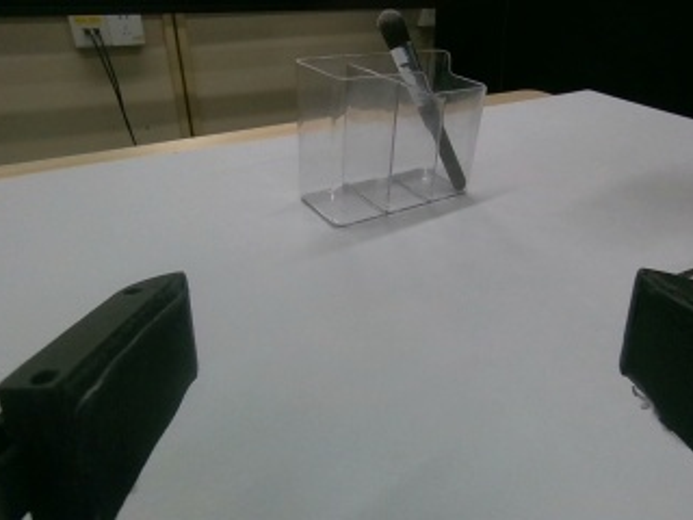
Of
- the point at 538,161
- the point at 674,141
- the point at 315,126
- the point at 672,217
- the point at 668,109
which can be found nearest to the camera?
the point at 315,126

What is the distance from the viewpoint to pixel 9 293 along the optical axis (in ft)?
0.853

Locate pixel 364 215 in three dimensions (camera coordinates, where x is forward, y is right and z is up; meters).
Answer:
(0.332, 0.013, 0.031)

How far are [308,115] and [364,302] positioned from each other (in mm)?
135

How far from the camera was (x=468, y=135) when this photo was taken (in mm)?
348

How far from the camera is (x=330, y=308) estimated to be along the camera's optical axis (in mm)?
256

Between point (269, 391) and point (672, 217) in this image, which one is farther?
point (672, 217)

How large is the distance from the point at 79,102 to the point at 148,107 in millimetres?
180

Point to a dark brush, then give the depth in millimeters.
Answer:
(425, 102), 310 millimeters

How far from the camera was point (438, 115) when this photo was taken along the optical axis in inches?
12.67

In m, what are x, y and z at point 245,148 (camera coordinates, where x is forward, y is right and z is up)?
(0.447, -0.094, 0.105)

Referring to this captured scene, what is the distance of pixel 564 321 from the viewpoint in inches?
9.87

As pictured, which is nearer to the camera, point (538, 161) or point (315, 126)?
point (315, 126)

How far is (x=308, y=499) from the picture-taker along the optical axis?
16.8cm

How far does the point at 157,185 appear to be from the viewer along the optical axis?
0.376 meters

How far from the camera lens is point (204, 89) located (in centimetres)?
147.1

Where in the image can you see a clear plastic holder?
(369, 139)

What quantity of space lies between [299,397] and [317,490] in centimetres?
4.3

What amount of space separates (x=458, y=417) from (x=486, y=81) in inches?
60.19
